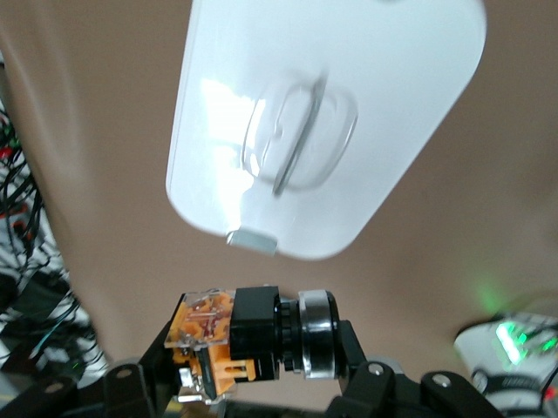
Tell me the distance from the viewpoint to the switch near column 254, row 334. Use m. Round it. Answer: 0.12 m
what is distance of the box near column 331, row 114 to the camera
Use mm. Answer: 315 mm
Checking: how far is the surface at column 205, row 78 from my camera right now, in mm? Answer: 298 mm
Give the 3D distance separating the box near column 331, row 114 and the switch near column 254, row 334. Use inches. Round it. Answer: 10 in
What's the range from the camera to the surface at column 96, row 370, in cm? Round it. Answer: 111 cm
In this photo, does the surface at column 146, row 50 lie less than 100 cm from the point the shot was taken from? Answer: Yes
